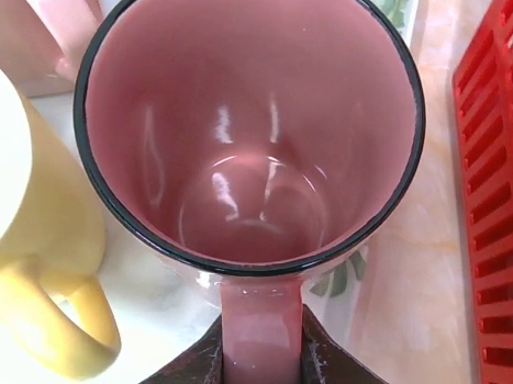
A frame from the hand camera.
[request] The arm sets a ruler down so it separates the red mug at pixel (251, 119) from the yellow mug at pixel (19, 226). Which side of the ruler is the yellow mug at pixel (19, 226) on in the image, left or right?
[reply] Left
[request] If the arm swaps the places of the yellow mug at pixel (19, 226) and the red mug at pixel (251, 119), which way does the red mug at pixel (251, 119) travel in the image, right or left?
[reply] Left
